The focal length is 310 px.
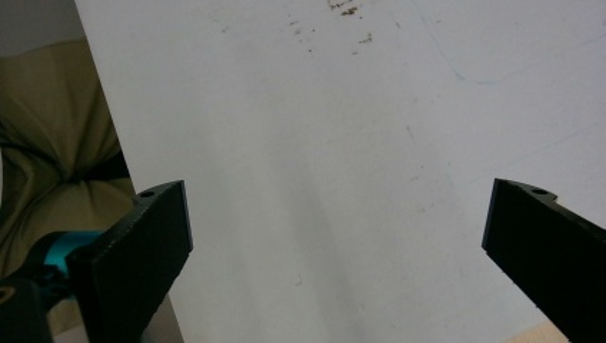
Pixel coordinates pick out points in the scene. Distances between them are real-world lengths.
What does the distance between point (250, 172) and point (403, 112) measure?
146 mm

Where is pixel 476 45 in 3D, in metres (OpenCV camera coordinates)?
(0.164, -0.119, 0.290)

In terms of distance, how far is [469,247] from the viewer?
0.257m

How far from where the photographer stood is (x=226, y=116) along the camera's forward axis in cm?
27.7

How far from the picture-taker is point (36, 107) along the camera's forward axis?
405 mm

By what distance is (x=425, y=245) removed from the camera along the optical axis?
0.257m

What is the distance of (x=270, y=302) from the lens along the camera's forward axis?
0.249 m

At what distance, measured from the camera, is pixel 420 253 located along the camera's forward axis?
0.256 m

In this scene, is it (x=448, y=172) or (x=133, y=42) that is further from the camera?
(x=133, y=42)

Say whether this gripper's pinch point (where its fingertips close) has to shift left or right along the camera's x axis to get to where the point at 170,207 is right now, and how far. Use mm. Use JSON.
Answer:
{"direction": "left", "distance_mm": 46}

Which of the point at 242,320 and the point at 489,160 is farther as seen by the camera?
the point at 489,160

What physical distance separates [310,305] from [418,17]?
278 millimetres

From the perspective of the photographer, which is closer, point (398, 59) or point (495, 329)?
point (495, 329)

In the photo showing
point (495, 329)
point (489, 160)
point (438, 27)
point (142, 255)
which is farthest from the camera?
point (438, 27)

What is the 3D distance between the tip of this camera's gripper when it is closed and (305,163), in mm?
158

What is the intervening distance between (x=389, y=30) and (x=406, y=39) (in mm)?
18

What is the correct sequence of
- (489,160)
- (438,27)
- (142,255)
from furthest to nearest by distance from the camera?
(438,27), (489,160), (142,255)

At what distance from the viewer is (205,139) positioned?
273 millimetres

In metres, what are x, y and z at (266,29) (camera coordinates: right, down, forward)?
(-0.034, -0.134, 0.292)

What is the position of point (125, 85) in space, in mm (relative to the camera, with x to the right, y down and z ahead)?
(-162, -79, 282)

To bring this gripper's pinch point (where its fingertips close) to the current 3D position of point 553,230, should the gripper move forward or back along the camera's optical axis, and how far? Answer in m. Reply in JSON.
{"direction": "back", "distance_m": 0.039}

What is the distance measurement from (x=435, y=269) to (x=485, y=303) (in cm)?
4.7

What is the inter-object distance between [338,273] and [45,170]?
0.417m

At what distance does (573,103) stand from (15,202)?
60.3 cm

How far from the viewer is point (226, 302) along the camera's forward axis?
0.249 meters

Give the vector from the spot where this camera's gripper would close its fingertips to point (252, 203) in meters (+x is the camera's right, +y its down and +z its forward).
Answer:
(-0.051, 0.021, 0.151)

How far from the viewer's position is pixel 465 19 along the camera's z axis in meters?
0.295
